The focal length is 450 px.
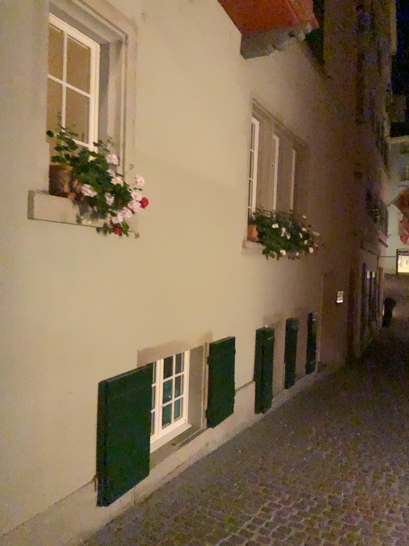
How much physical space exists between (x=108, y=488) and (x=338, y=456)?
7.97 feet

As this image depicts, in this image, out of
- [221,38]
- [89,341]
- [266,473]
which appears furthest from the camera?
[221,38]

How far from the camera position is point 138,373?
3332 mm

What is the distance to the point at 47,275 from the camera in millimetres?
2572

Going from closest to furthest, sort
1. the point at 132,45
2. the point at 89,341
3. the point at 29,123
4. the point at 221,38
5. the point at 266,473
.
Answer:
1. the point at 29,123
2. the point at 89,341
3. the point at 132,45
4. the point at 266,473
5. the point at 221,38

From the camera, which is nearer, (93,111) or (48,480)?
(48,480)

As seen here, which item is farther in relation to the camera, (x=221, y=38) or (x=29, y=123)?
(x=221, y=38)

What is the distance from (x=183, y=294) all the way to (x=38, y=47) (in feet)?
7.44

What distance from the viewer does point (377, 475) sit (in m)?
4.07

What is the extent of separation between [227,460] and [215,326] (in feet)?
4.16

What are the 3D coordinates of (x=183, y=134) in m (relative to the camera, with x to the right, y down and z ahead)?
(-0.18, -1.14, 3.92)

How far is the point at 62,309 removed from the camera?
2.69 metres

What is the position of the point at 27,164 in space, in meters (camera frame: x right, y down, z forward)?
(-0.93, -0.55, 2.41)

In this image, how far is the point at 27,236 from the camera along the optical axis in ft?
7.98

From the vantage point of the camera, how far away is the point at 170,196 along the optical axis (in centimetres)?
379

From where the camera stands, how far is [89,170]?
2553 millimetres

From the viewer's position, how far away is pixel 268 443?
468 centimetres

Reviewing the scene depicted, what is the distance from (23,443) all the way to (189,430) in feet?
7.41

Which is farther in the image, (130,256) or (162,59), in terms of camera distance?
(162,59)

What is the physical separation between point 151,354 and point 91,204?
1.44 meters

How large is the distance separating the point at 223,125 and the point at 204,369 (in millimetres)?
2464

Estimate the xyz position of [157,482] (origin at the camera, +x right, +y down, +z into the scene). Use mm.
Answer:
(-370, 1726, 3648)

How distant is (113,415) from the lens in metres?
3.02
